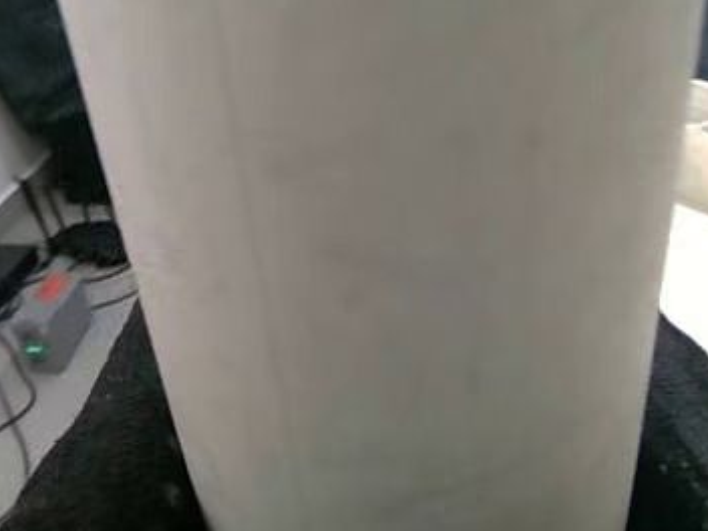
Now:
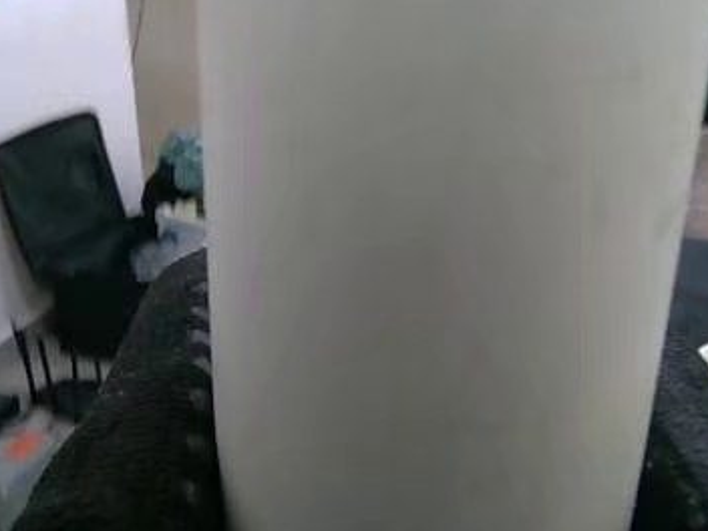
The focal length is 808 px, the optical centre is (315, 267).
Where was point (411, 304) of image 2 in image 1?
out of view
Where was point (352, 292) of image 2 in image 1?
out of view
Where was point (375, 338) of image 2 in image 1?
out of view
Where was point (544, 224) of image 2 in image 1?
out of view
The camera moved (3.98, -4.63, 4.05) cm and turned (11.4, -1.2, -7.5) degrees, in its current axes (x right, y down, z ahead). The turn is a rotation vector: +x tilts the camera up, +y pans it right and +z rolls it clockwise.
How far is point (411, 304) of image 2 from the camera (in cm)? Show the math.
Match in image 1: out of view, so can't triangulate
Depth by eye ~ 5.3 cm
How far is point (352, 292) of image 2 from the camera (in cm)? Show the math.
Match in image 1: out of view, so can't triangulate
Depth by eye ~ 5.4 cm
